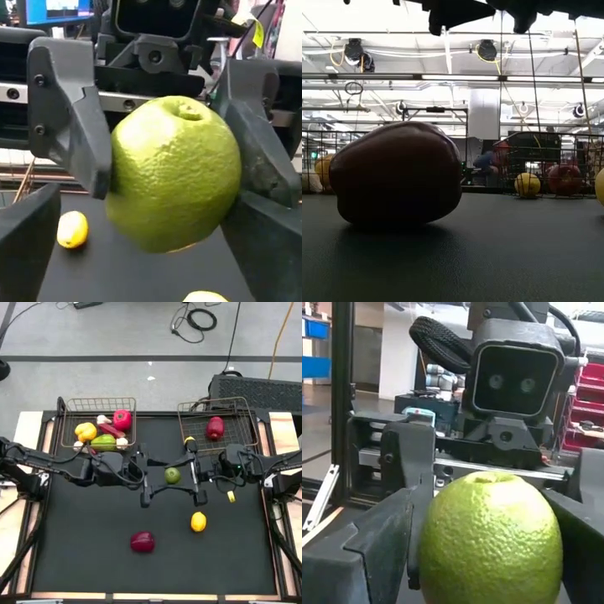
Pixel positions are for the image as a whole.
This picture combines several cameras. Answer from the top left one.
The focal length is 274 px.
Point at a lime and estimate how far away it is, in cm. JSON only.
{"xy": [175, 177], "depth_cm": 7.9}
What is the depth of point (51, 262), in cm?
42.2
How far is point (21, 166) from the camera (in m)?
0.629
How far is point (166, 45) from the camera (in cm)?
14.3
